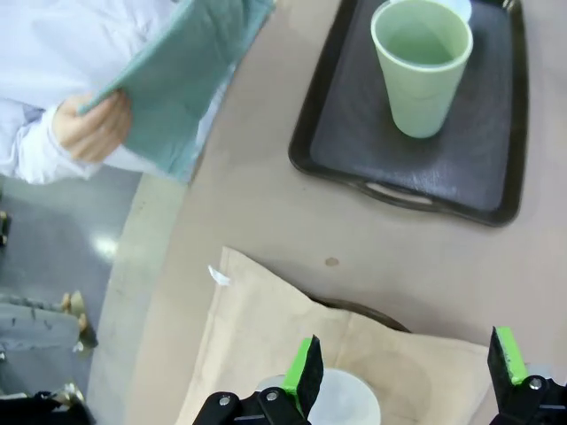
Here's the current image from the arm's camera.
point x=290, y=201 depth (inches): 15.7
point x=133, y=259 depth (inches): 60.6
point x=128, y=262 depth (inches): 60.9
